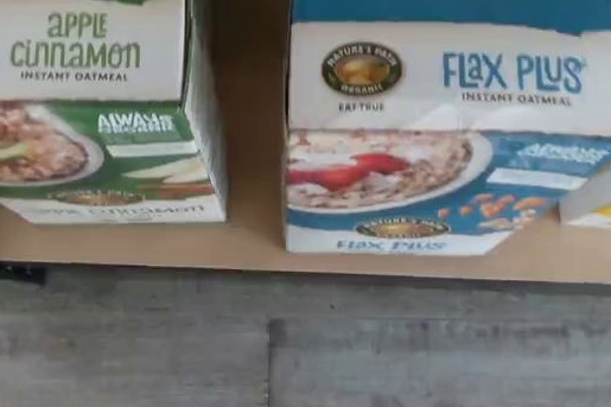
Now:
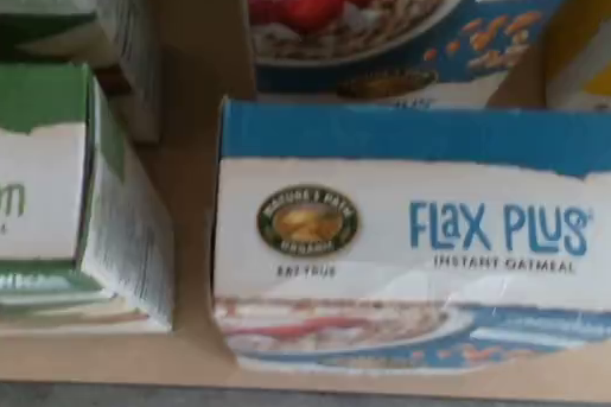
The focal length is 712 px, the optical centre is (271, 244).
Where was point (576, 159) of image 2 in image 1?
[572, 21]
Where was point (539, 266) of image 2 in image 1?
[544, 100]
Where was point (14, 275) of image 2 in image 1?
[133, 115]
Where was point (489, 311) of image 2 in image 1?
[504, 137]
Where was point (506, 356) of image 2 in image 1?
[516, 209]
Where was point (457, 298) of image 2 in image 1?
[480, 126]
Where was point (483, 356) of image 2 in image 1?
[497, 210]
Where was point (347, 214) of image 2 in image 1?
[393, 63]
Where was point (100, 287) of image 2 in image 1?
[191, 137]
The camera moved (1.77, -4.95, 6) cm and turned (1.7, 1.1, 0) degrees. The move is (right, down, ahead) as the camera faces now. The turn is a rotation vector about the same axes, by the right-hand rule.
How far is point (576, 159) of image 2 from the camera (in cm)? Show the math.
In image 1: (572, 21)
Lens distortion: small
With the camera's turn undone = (572, 21) rotated by (-1.7, -1.1, 0) degrees = (553, 46)
Disparity in y = 46 − 159 = -113 px
Pixels from centre = 46 − 244 = -198 px
Depth = (focal length × move down − pixels from centre × move ahead) / disparity = (712 × (-4.95) − (-198) × 6) / (-113) = (-3524.4 − (-1188)) / (-113) = -2336.4 / (-113) = 20.7 cm
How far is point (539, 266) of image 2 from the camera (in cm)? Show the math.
In image 1: (544, 100)
Lens distortion: small
With the camera's turn undone = (544, 100) rotated by (-1.7, -1.1, 0) degrees = (527, 123)
Disparity in y = 123 − 266 = -143 px
Pixels from centre = 123 − 244 = -121 px
Depth = (focal length × move down − pixels from centre × move ahead) / disparity = (712 × (-4.95) − (-121) × 6) / (-143) = (-3524.4 − (-726)) / (-143) = -2798.4 / (-143) = 19.6 cm
